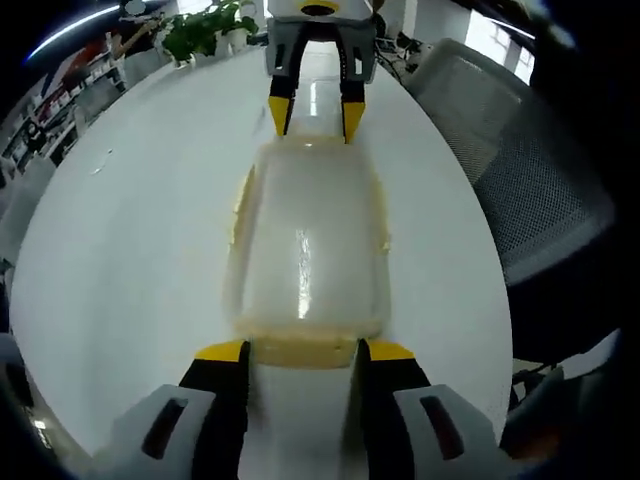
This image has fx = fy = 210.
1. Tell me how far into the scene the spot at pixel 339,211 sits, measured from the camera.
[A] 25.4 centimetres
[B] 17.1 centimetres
B
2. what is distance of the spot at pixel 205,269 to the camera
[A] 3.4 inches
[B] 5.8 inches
B
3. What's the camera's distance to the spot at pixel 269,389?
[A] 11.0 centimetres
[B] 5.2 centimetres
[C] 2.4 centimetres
A
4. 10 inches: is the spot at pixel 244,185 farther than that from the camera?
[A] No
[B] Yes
A
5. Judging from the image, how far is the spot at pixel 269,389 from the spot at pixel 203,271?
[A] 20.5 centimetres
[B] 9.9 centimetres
B
